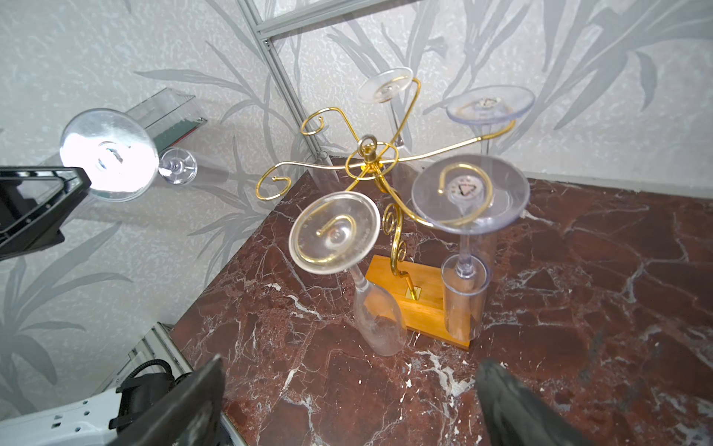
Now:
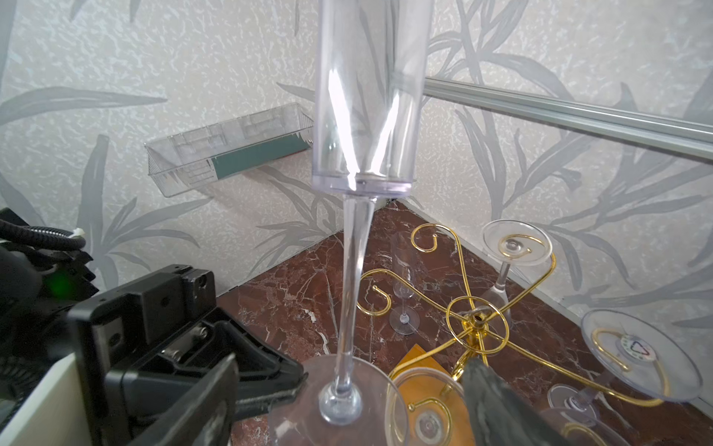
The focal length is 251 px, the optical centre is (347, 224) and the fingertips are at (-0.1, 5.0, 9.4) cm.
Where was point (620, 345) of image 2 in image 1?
[476, 106]
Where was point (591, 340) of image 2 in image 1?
[455, 116]
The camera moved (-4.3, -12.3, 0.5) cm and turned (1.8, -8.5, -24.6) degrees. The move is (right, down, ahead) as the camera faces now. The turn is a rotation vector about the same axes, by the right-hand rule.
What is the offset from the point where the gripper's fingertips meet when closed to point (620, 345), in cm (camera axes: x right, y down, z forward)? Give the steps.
Same point in image 1: (476, 106)
Lens distortion: small, but non-square pixels can throw off triangulation
Estimated depth: about 20.9 cm
Right of the camera: about 22.9 cm
Down from the camera: about 9.4 cm
Offset = (right, down, depth) - fingertips = (22.9, 9.4, 20.9) - (-0.1, 5.0, 9.4) = (23.0, 4.4, 11.5) cm
Between the fingers? no
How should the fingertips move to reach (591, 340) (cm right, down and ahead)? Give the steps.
Same point in image 1: (455, 116)
Lens distortion: small, but non-square pixels can throw off triangulation
Estimated depth: about 21.2 cm
Right of the camera: about 20.7 cm
Down from the camera: about 9.2 cm
Offset = (right, down, depth) - fingertips = (20.7, 9.2, 21.2) - (-0.1, 5.0, 9.4) = (20.8, 4.2, 11.8) cm
Between the fingers? no
